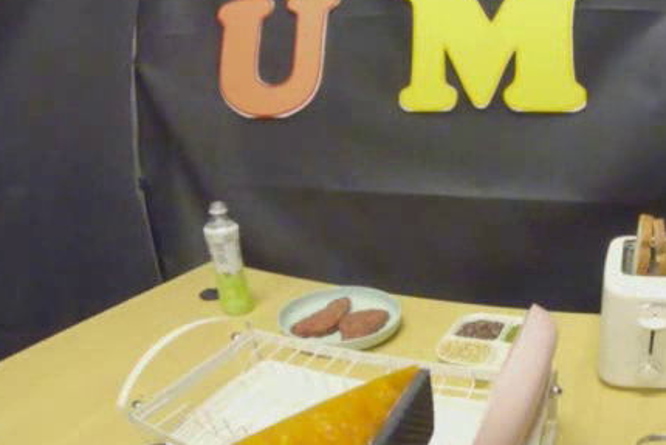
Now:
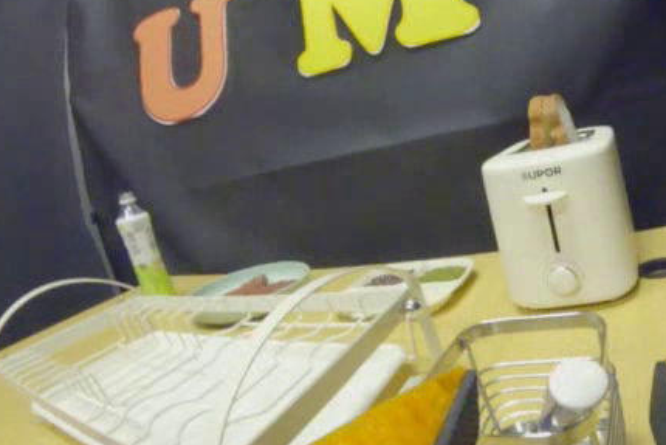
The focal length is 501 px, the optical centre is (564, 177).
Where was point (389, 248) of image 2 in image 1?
[460, 286]
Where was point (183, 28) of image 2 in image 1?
[276, 23]
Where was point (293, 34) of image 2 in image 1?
[399, 65]
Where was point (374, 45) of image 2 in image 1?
[480, 99]
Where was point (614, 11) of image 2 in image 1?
out of view
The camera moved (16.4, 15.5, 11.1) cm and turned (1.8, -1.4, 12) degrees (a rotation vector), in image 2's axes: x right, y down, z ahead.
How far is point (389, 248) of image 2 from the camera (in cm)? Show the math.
Same point in image 1: (460, 286)
Lens distortion: too large to triangulate
Depth: about 80.5 cm
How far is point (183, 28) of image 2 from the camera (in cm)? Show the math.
Same point in image 1: (276, 23)
Lens distortion: too large to triangulate
Depth: about 76.4 cm
